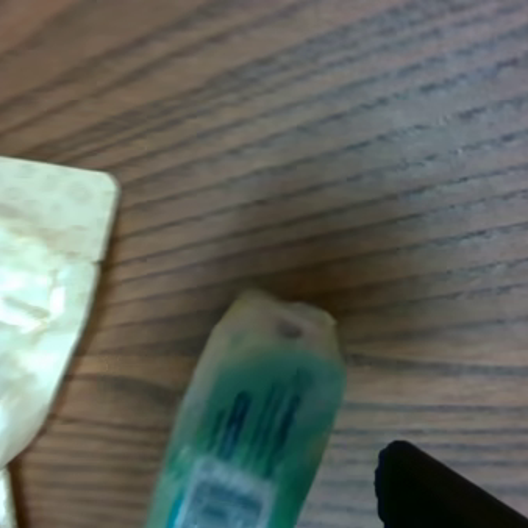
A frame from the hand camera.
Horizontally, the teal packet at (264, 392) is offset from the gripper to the right.
